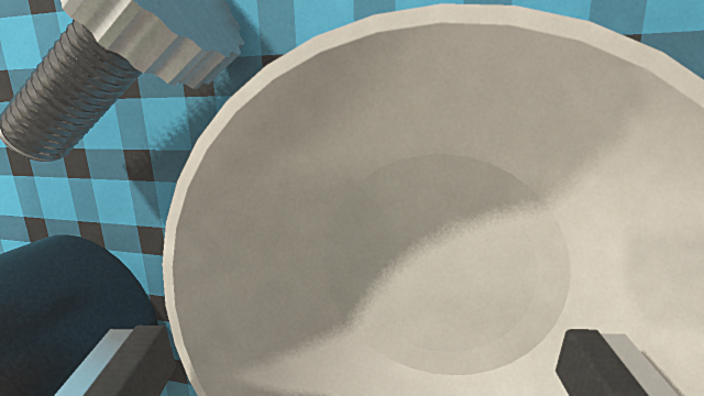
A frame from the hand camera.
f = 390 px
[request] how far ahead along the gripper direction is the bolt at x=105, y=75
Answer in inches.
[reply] 1.4 in along the approach axis.
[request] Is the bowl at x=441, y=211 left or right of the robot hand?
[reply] Right, that's it.
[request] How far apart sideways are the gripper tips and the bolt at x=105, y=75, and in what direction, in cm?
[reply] 7.1 cm to the left.
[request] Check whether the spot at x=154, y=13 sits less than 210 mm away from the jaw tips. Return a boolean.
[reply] True
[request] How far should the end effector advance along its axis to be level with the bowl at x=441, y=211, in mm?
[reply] 32 mm forward.
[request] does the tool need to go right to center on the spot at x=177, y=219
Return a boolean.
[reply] False
